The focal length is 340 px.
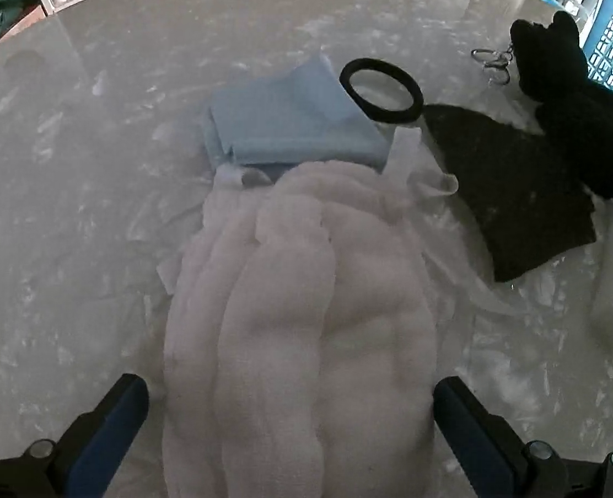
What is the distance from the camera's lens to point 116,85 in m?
0.160

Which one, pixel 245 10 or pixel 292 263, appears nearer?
pixel 292 263

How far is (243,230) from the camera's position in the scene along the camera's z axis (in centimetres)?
10.5

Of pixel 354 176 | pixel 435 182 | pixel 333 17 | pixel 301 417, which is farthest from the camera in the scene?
pixel 333 17

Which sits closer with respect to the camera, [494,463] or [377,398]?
[494,463]

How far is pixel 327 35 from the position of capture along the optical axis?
7.17 inches

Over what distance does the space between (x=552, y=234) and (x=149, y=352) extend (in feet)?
0.575

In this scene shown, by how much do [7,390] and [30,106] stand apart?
0.603ft

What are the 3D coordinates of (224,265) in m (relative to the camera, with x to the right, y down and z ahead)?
(-0.024, 0.005, 0.099)

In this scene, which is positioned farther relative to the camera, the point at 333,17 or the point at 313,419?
the point at 333,17

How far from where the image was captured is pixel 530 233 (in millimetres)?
124

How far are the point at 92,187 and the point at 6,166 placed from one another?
8.3cm

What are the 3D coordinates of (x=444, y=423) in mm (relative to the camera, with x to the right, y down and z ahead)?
(44, 53, 89)

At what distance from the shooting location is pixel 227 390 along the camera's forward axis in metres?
0.081

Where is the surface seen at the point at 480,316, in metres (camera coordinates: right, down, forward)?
(0.068, 0.025, 0.117)

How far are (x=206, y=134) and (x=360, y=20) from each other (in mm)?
144

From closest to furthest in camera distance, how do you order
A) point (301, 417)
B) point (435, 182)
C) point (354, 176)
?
point (301, 417) → point (354, 176) → point (435, 182)

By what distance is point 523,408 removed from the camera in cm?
10.3

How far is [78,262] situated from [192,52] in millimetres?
138

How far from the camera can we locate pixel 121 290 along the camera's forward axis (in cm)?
11.4

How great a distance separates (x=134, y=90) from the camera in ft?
0.518

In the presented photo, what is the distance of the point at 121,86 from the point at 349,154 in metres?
0.139

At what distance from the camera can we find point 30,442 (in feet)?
0.279
